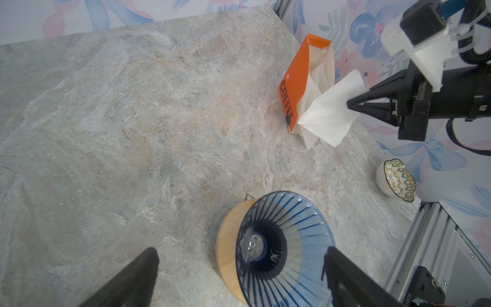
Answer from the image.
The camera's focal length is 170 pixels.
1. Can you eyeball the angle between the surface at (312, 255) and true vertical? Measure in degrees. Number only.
20
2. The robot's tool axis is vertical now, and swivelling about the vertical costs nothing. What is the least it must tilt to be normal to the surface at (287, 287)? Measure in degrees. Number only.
66
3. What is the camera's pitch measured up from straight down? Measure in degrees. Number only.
30
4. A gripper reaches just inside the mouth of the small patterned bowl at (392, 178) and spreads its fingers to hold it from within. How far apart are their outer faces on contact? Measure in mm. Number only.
89
